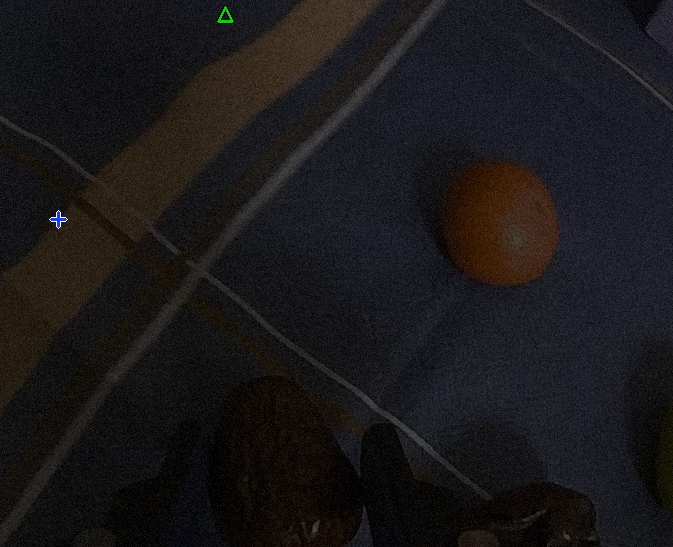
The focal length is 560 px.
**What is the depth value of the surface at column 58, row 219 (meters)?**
0.15 meters

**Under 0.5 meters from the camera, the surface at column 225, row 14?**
yes

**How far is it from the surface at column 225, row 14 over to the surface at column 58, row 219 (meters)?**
0.11 meters

